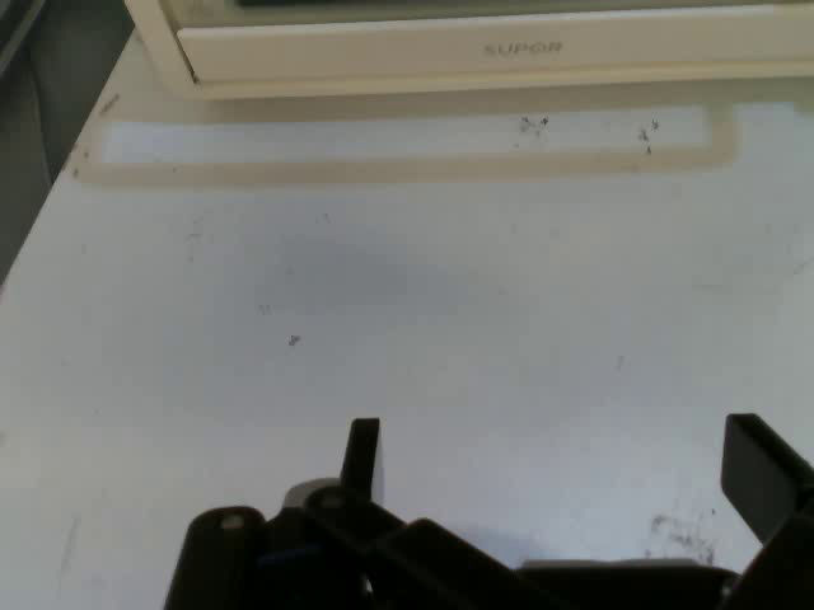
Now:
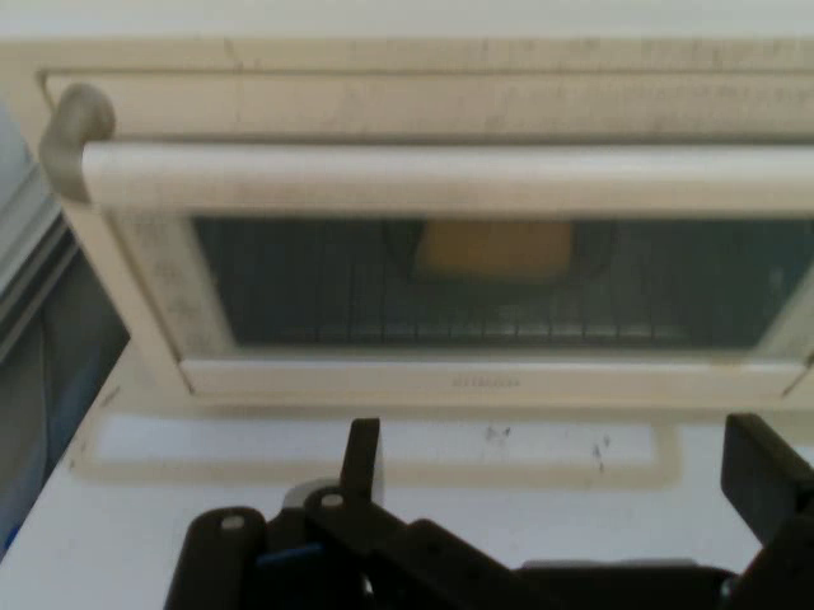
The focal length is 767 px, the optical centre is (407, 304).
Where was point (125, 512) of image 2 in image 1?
[137, 214]
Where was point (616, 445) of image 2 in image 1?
[664, 130]
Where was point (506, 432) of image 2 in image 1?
[544, 122]
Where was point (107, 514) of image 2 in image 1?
[118, 216]
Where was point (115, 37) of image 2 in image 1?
out of view
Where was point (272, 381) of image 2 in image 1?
[283, 62]
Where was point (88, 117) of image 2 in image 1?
out of view
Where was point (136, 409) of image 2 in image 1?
[138, 115]
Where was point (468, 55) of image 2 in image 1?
out of view
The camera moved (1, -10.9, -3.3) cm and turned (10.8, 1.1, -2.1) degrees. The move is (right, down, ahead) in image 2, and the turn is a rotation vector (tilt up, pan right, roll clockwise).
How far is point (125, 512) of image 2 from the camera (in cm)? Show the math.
Match in image 1: (137, 214)
Lens distortion: small
Without the rotation = (137, 214) rotated by (-10.8, -1.1, 2.1) degrees = (123, 349)
Shift in y = 349 - 512 = -163 px
Pixels from centre = 349 - 304 = 45 px
Depth = (focal length * move down - pixels from centre * move ahead) / shift = (767 * (-10.9) - 45 * (-3.3)) / (-163) = (-8360.3 - (-148.5)) / (-163) = -8211.8 / (-163) = 50.4 cm
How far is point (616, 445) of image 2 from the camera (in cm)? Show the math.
Match in image 1: (664, 130)
Lens distortion: small
Without the rotation = (664, 130) rotated by (-10.8, -1.1, 2.1) degrees = (645, 287)
Shift in y = 287 - 445 = -158 px
Pixels from centre = 287 - 304 = -17 px
Depth = (focal length * move down - pixels from centre * move ahead) / shift = (767 * (-10.9) - (-17) * (-3.3)) / (-158) = (-8360.3 - 56.1) / (-158) = -8416.4 / (-158) = 53.3 cm
